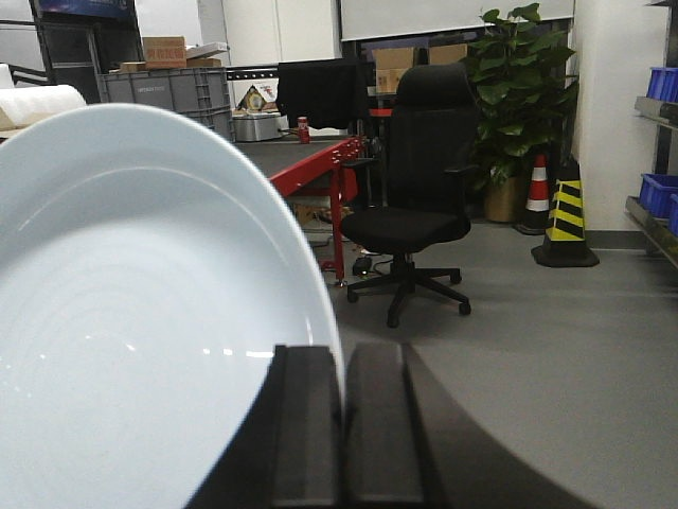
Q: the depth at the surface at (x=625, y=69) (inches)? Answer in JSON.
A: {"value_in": 104}
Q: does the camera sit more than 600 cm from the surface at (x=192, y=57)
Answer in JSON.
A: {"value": false}
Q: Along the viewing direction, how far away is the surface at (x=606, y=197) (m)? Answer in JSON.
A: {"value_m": 2.85}
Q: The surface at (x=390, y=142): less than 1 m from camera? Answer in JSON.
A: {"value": false}
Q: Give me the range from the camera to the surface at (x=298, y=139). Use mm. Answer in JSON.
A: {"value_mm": 2958}
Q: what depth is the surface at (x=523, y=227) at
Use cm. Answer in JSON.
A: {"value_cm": 330}
